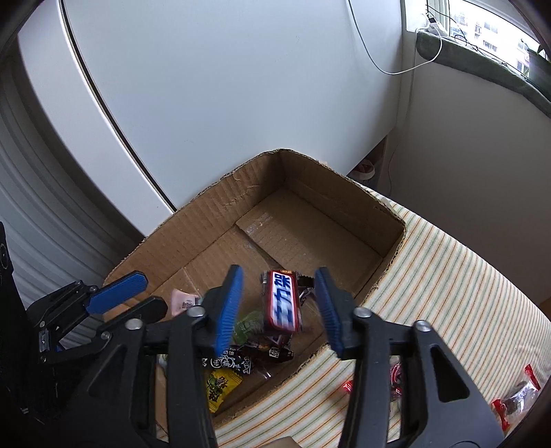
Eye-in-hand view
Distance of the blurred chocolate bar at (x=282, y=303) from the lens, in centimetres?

14.9

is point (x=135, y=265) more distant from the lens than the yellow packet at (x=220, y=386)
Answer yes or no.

yes

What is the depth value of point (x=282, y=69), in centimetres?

18.8

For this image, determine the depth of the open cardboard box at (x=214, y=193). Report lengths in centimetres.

20.2

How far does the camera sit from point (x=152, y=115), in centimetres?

13.1

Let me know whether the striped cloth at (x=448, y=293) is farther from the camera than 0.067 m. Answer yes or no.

yes

